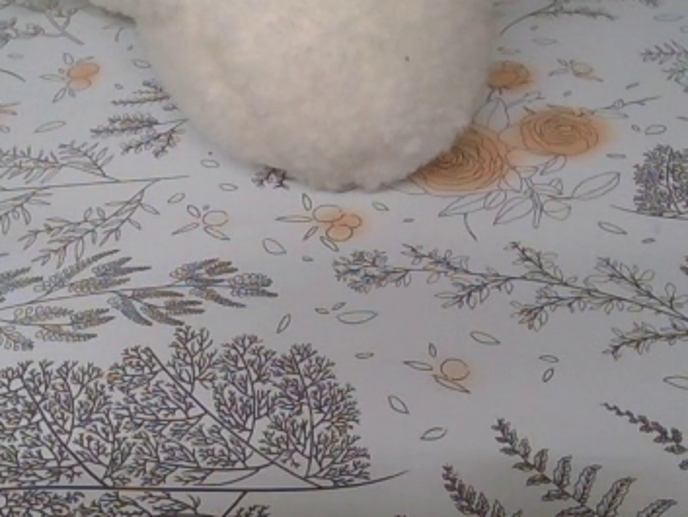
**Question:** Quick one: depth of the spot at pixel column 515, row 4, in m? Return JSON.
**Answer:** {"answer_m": 0.35}

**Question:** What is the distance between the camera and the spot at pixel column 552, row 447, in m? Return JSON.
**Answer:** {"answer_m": 0.19}

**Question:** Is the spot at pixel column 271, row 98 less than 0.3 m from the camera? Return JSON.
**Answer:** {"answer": true}

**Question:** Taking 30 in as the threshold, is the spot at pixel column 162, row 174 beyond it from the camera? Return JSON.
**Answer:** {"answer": false}

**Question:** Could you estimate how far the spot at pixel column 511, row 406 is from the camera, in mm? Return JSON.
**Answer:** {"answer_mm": 200}

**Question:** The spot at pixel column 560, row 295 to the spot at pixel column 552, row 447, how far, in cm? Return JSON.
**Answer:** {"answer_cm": 5}

